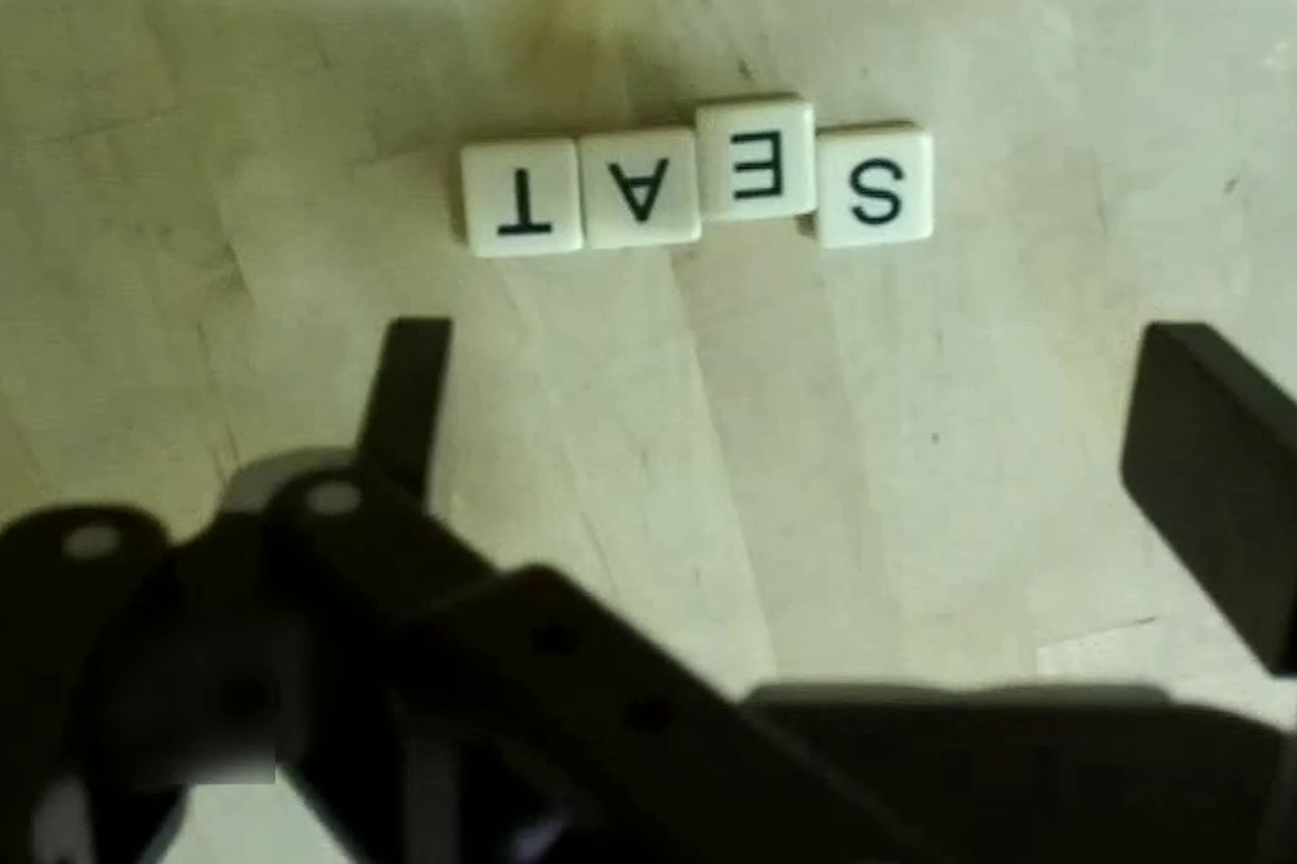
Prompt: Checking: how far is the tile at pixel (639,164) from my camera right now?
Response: 22.4 cm.

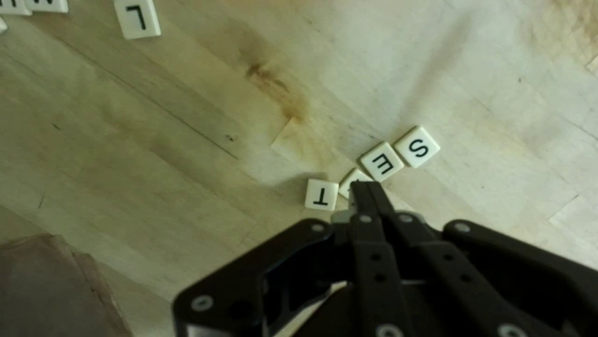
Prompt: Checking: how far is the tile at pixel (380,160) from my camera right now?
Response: 20.0 cm.

